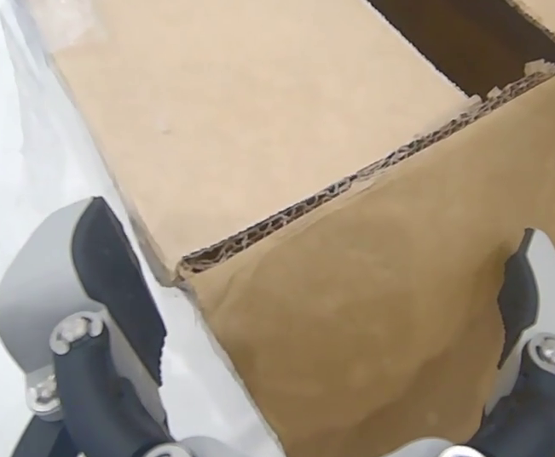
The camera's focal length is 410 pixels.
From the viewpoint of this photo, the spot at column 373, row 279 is 0.12m away.
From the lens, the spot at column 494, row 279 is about 0.13m away.
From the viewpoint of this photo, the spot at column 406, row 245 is 0.12m away.
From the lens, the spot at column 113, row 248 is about 0.11m away.
